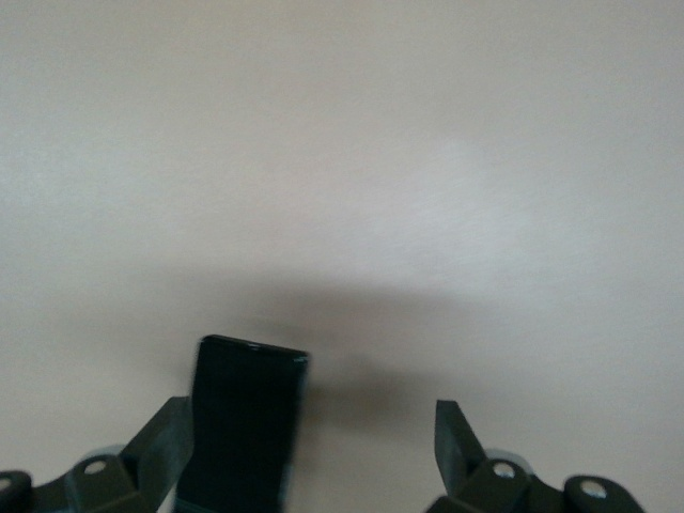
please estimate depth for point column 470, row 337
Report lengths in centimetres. Depth: 25.3 cm.
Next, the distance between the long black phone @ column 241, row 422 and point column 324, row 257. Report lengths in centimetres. approx 11.2 cm
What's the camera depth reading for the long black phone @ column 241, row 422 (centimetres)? 24.6 cm from the camera.
